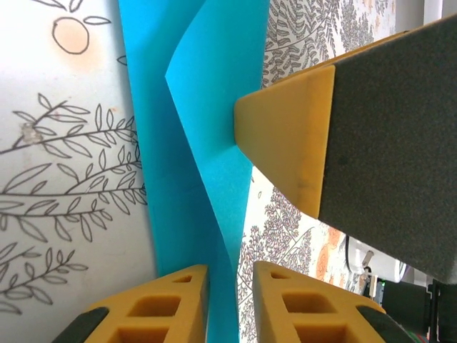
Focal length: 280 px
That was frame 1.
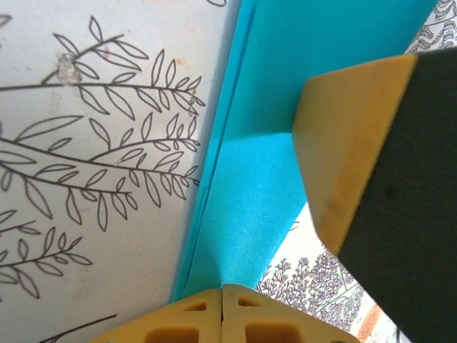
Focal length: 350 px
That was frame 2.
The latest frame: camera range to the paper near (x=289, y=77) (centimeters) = 8.3
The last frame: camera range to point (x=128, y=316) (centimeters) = 7.4
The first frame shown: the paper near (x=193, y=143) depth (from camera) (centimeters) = 8.6
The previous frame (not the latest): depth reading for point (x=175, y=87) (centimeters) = 8.0
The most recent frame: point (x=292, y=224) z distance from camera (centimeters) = 11.1
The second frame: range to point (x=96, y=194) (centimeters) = 6.1
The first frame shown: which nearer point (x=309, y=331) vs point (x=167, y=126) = point (x=309, y=331)
